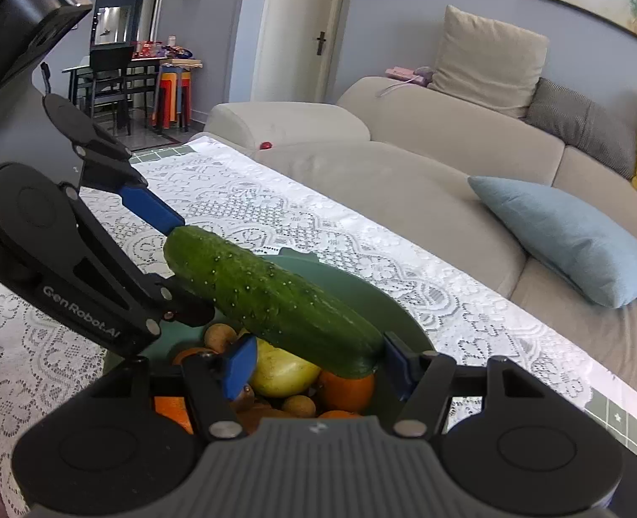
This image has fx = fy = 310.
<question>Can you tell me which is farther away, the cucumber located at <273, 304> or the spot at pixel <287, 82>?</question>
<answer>The spot at pixel <287, 82> is the farther one.</answer>
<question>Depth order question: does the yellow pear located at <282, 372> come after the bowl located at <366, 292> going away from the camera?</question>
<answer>no</answer>
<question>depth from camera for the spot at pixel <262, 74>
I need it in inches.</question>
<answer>The camera is 90.8 in from the spot at pixel <262, 74>.</answer>
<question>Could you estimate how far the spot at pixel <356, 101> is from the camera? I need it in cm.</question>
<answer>Depth: 127.0 cm.</answer>
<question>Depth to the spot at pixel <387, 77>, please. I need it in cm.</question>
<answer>The camera is 127.7 cm from the spot at pixel <387, 77>.</answer>
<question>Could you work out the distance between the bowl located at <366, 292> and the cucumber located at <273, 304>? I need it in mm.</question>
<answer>Approximately 110 mm.</answer>
